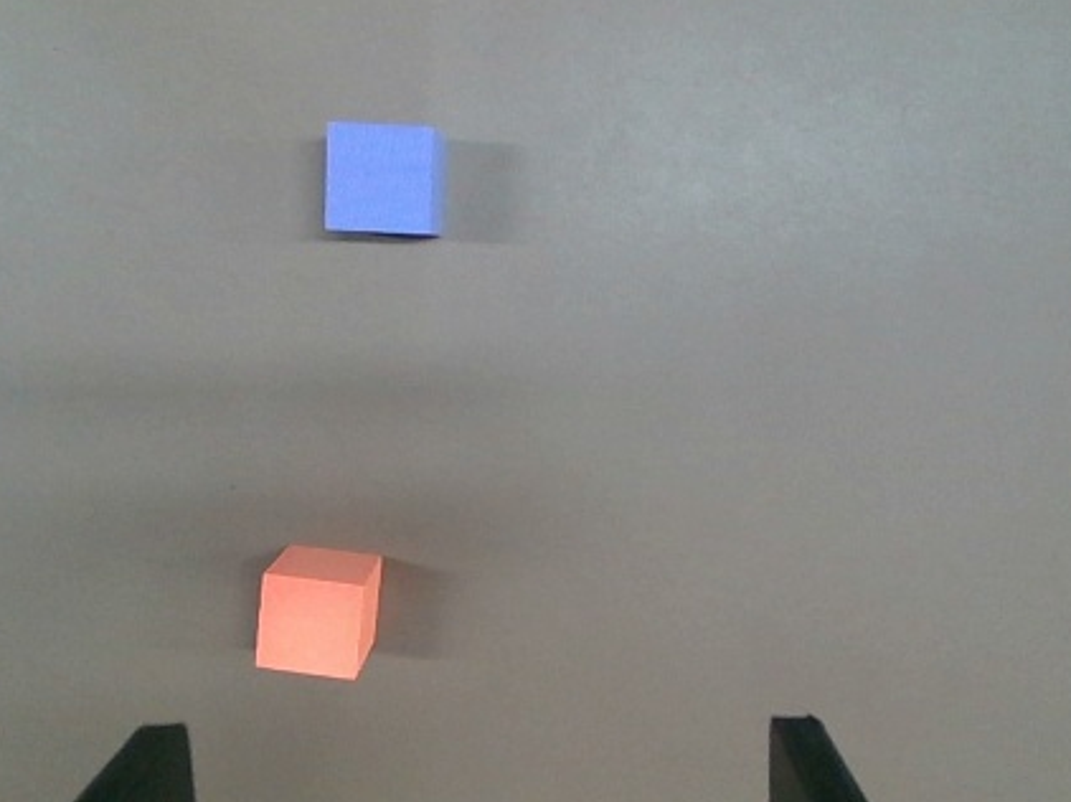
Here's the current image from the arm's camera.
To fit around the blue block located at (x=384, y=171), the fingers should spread 6.3 centimetres.
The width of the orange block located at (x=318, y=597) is 6.6 centimetres.
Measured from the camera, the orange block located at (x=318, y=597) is 58.2 centimetres away.
